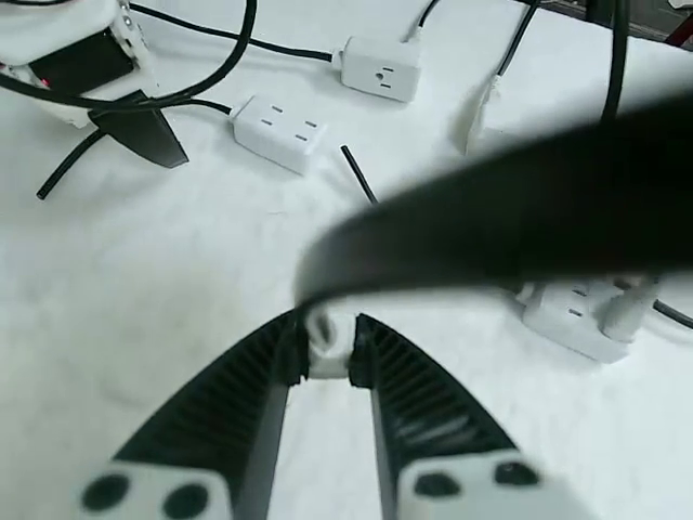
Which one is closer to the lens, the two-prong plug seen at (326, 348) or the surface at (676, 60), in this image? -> the two-prong plug seen at (326, 348)
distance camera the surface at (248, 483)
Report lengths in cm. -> 7.9 cm
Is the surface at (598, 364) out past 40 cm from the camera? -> no
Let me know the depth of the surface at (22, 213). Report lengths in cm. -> 26.3 cm
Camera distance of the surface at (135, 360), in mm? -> 230 mm
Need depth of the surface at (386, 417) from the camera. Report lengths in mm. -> 94 mm
